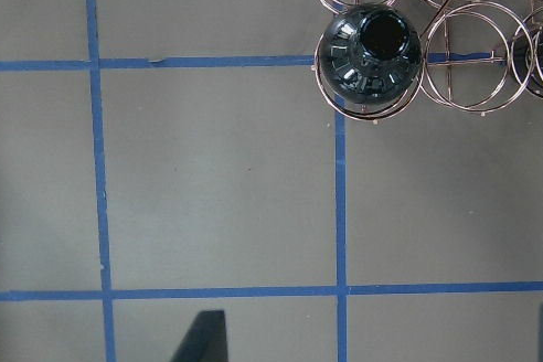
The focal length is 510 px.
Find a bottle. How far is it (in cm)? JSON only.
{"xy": [369, 45], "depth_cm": 25.8}
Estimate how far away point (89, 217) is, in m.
0.525
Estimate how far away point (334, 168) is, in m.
0.524
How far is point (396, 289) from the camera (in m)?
0.537
